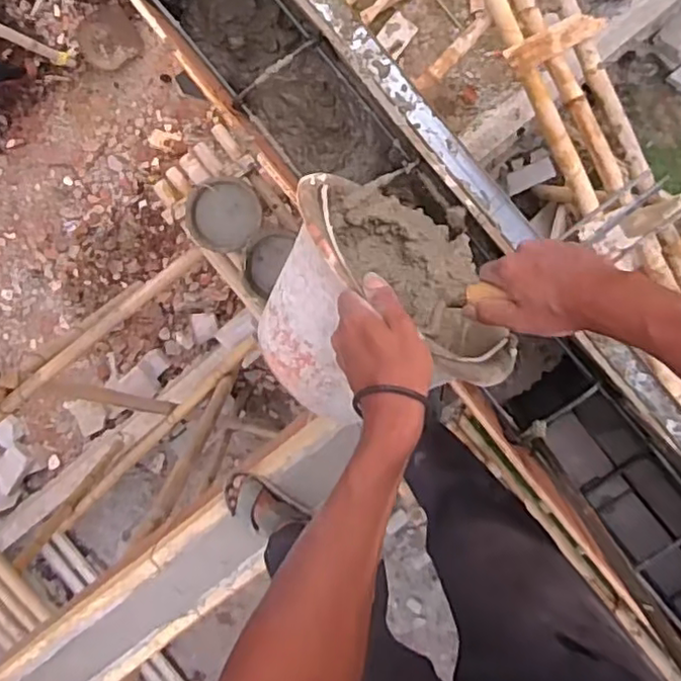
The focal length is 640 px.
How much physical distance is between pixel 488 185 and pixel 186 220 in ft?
5.427

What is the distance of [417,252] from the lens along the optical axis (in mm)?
702

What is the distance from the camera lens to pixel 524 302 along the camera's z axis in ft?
1.763

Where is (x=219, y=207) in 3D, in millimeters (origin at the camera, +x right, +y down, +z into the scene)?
(-422, -465, 2146)

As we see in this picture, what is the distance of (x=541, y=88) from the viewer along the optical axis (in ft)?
7.010

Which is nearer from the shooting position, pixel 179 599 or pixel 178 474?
pixel 179 599

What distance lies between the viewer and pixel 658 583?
1.094m

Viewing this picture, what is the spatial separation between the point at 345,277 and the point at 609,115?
203.2 centimetres

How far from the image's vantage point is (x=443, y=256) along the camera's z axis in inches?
27.71

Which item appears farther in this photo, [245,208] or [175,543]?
[245,208]

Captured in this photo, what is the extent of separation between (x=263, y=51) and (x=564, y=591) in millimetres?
730

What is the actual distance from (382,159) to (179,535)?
1.000 meters

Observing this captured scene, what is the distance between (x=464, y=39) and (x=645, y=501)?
5.426 ft

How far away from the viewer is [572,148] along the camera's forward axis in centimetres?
218.1

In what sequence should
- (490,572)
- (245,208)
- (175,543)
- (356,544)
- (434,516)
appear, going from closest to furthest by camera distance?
1. (356,544)
2. (490,572)
3. (434,516)
4. (175,543)
5. (245,208)

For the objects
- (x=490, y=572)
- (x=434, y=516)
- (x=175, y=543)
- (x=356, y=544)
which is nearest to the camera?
(x=356, y=544)

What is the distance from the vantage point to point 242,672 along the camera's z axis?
42.0cm

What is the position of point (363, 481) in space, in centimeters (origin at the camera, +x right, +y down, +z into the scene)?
(1.4, 8.8, 45.1)

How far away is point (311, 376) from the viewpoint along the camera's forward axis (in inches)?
24.57

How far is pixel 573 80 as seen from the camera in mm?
2117

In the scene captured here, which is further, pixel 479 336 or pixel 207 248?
pixel 207 248

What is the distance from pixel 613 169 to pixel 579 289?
2.011 meters

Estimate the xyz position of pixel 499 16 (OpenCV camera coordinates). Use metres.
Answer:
(0.551, -1.117, 2.078)
